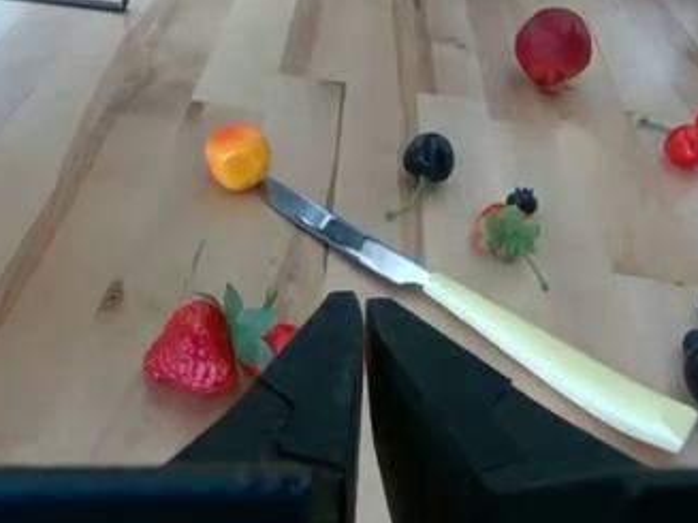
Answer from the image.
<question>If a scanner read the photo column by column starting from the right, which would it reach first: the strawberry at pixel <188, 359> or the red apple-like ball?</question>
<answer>the red apple-like ball</answer>
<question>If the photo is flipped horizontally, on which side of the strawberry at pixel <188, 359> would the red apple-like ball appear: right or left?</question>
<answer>left</answer>
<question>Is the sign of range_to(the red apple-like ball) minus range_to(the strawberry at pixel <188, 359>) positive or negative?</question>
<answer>positive</answer>
